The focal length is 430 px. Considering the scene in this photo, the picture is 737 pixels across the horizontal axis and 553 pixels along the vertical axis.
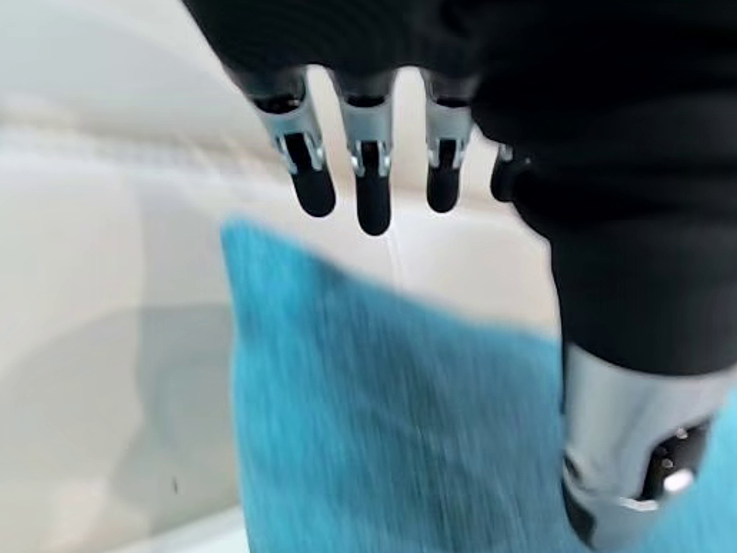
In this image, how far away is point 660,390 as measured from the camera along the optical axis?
6.0 centimetres

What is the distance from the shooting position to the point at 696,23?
0.128 ft

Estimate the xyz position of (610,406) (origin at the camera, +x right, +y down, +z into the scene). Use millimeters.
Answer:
(39, 21, 66)

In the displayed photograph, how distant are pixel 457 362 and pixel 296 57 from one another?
129 mm

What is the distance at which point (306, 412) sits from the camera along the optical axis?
167 mm

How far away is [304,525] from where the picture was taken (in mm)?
145

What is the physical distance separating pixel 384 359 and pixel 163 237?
0.112m

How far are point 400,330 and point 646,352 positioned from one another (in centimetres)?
13.2

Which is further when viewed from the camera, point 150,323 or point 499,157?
point 150,323

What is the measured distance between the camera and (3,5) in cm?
18.2

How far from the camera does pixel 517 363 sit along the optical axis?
16.5 cm

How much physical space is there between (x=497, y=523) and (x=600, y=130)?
13.7 centimetres

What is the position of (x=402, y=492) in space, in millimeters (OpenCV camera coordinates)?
(12, 75, 147)

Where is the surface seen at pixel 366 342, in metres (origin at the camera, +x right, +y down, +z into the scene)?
(-0.001, 0.028, 0.186)

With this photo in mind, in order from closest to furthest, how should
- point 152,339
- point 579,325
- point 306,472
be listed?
1. point 579,325
2. point 306,472
3. point 152,339

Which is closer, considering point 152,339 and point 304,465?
point 304,465

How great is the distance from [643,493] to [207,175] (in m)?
0.211

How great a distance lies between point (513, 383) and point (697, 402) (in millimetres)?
106

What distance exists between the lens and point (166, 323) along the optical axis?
0.199 metres

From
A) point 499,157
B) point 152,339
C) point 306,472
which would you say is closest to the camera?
point 499,157

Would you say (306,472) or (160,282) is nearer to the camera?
(306,472)

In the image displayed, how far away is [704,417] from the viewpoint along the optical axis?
62mm

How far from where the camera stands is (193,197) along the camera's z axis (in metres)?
0.214
